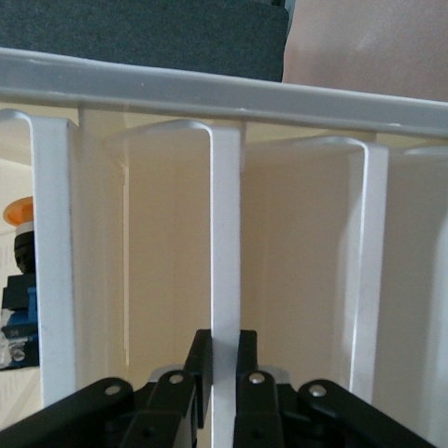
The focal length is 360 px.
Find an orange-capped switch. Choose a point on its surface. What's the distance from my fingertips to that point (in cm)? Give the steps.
Where the fingertips would meet: pixel (225, 364), depth ≈ 16.4 cm
Orange-capped switch: pixel (17, 213), depth ≈ 16.9 cm
Forward = object depth - fingertip depth = 16.9 - 16.4 = 0.5 cm
Right of the fingertips ≈ -9.9 cm
Down from the fingertips ≈ -6.9 cm
Distance = sqrt(forward^2 + right^2 + down^2) = sqrt(0.5^2 + (-9.9)^2 + (-6.9)^2) = 12.1 cm
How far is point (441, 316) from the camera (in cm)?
21.3
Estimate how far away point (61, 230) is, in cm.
12.7
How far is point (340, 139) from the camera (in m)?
0.160
